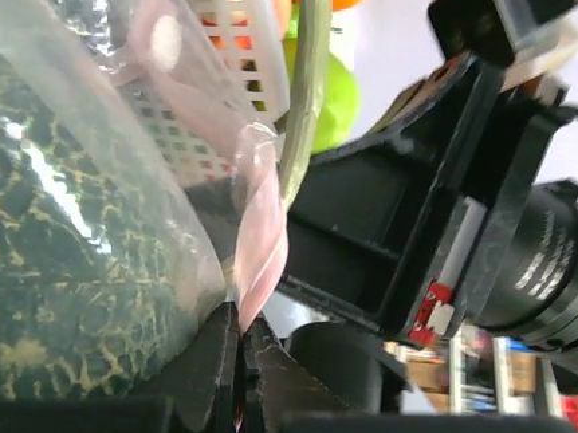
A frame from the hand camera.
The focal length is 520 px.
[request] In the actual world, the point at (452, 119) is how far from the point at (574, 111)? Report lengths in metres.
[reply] I get 0.038 metres.
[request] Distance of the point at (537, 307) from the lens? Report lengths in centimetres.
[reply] The camera is 18.9 centimetres from the point at (537, 307).
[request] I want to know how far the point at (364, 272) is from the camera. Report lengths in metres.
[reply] 0.177 metres from the camera.
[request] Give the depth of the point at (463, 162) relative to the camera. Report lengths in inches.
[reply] It's 7.0 inches away.
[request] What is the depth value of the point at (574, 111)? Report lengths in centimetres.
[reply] Maybe 17.9 centimetres.
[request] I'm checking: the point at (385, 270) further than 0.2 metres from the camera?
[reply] No
